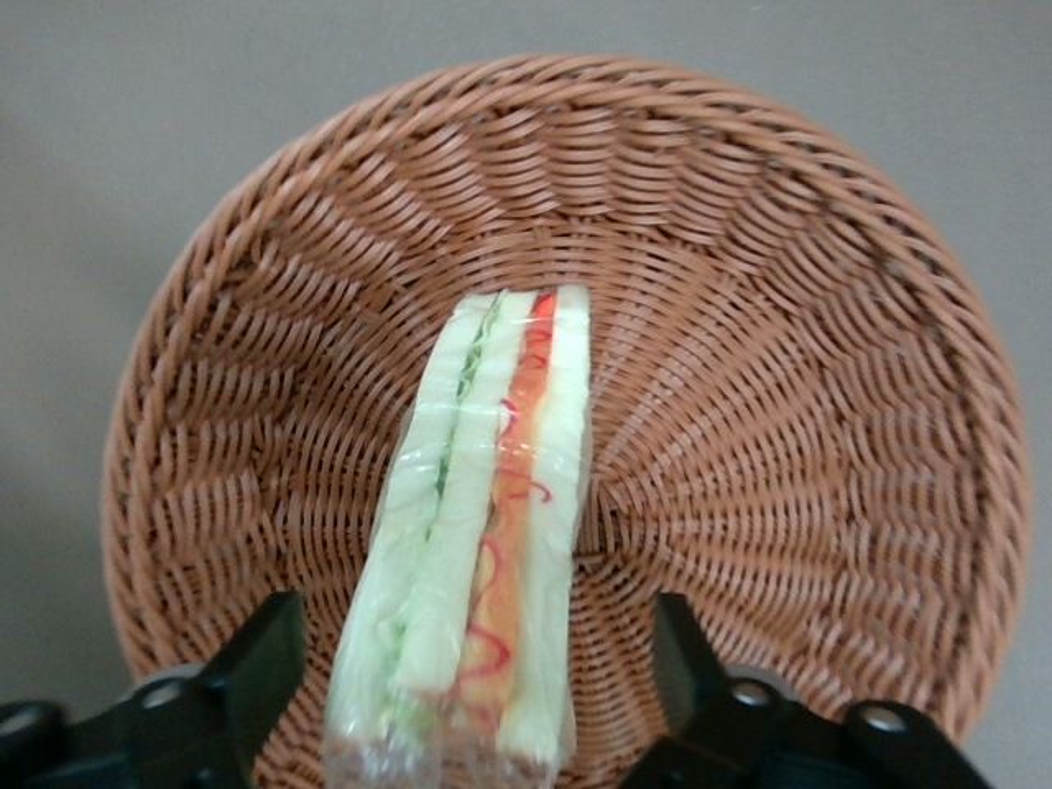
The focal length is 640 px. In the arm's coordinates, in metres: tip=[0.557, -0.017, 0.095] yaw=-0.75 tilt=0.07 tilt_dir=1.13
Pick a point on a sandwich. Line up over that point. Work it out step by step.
Sandwich: at (485, 526)
Going straight down, the gripper lands at: (483, 607)
Gap right in the picture ≈ 0.001 m
Gap up in the picture ≈ 0.024 m
Picture right, in the arm's axes = (cos(yaw), sin(yaw)) = (cos(-0.75), sin(-0.75)) = (0.732, -0.682)
Picture up, in the arm's axes = (-sin(yaw), cos(yaw)) = (0.682, 0.732)
Move = gap right · picture right + gap up · picture up = 0.001 · (0.732, -0.682) + 0.024 · (0.682, 0.732) = (0.017, 0.017) m
Goal = tip + move = (0.557, -0.017) + (0.017, 0.017) = (0.574, 0.000) m
Length of the move = √(0.017² + 0.017²) = 0.024 m
Already lined up (within 0.02 m)? 0.024 ≥ 0.02, so no
